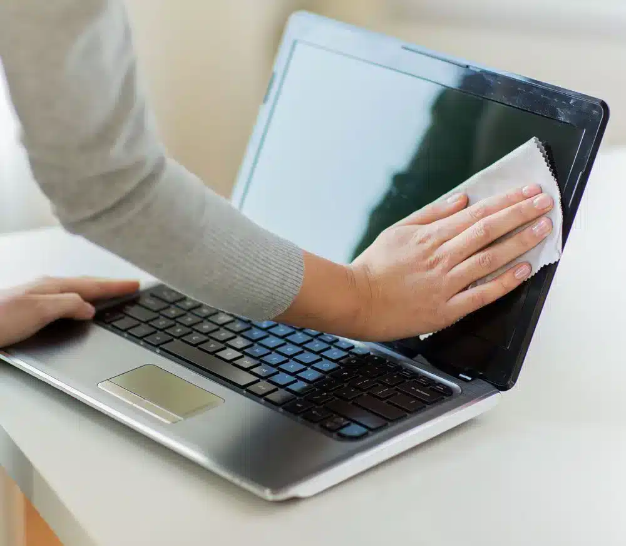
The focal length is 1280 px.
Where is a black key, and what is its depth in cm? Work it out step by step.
Pixel: (210, 363)
Edge pixels: (162, 345), (255, 382)
Apparent span = √((255 − 162)² + (382 − 345)²) = 100 px
Actual span ≈ 6.8 cm
Distance from the camera = focal length × actual span / apparent span = 1280 × 6.8 / 100 = 87.0 cm
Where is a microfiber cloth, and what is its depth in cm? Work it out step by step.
Pixel: (518, 178)
Edge pixels: (511, 153), (535, 272)
Apparent span = √((535 − 511)² + (272 − 153)²) = 121 px
Actual span ≈ 8.3 cm
Distance from the camera = focal length × actual span / apparent span = 1280 × 8.3 / 121 = 87.8 cm
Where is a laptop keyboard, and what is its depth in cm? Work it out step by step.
Pixel: (278, 362)
Edge pixels: (102, 310), (438, 402)
Apparent span = √((438 − 102)² + (402 − 310)²) = 348 px
Actual span ≈ 23.8 cm
Distance from the camera = focal length × actual span / apparent span = 1280 × 23.8 / 348 = 87.5 cm
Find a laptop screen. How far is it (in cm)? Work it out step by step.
Pixel: (384, 162)
Edge pixels: (266, 127), (562, 185)
Apparent span = √((562 − 266)² + (185 − 127)²) = 302 px
Actual span ≈ 23.2 cm
Distance from the camera = focal length × actual span / apparent span = 1280 × 23.2 / 302 = 98.3 cm
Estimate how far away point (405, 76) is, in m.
0.972
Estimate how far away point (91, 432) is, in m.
0.809
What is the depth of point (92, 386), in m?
0.842
